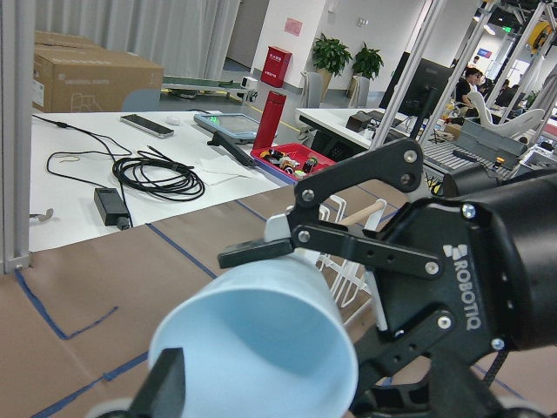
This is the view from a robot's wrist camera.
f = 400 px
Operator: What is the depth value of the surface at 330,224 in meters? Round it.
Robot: 0.20 m
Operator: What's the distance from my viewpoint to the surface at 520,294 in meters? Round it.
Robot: 0.17 m
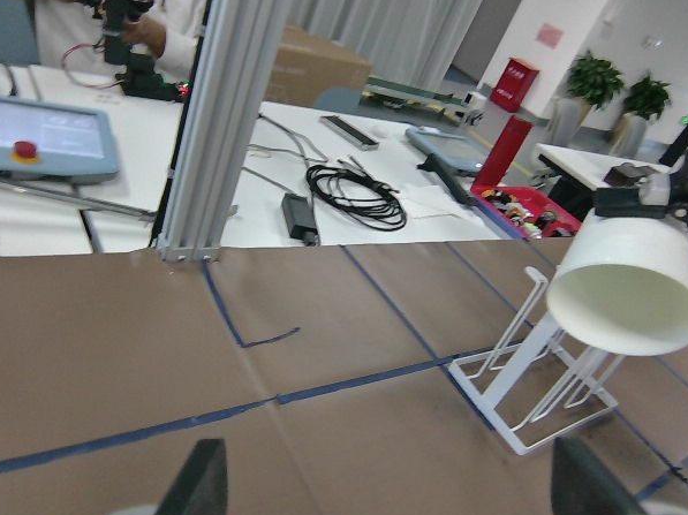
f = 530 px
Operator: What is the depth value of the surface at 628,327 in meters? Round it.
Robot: 0.43 m
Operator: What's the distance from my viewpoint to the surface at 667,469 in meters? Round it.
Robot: 0.68 m
